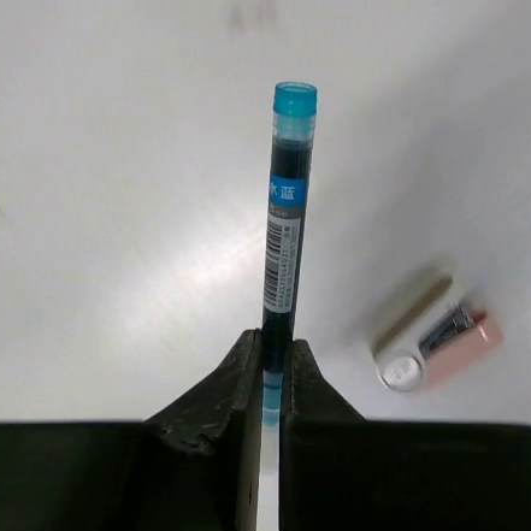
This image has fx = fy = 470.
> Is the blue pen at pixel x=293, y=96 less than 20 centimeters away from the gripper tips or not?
yep
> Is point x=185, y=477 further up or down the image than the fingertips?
down
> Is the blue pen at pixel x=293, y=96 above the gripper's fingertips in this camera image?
yep
